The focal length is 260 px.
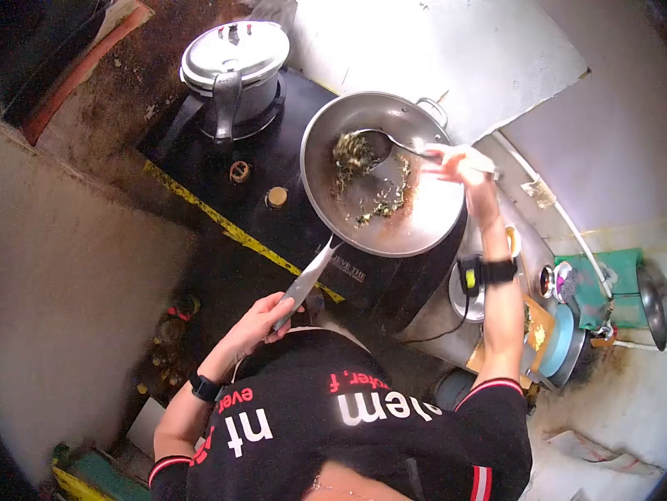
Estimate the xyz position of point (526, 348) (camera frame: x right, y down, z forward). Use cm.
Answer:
(63.1, 32.5, 61.8)

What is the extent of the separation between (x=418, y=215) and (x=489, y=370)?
1.194 ft

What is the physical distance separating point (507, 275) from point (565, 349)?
1.004m

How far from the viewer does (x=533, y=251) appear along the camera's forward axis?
2.207 ft

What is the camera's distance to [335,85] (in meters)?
0.623

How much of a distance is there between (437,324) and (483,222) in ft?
1.167

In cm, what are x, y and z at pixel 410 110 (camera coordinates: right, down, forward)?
(17.1, -31.8, 50.0)

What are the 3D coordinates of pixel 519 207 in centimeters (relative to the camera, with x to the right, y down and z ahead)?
(58.8, -13.4, 64.8)

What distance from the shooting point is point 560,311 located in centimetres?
78.5

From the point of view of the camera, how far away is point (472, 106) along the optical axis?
0.446 m

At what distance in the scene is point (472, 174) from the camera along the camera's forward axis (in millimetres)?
305

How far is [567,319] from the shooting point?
0.764m

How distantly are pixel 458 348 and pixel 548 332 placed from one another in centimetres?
42.3

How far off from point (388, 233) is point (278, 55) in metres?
0.439

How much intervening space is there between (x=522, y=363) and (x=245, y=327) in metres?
0.835

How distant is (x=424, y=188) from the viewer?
1.845 feet

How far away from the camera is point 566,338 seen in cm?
75.4

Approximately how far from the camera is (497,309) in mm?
315
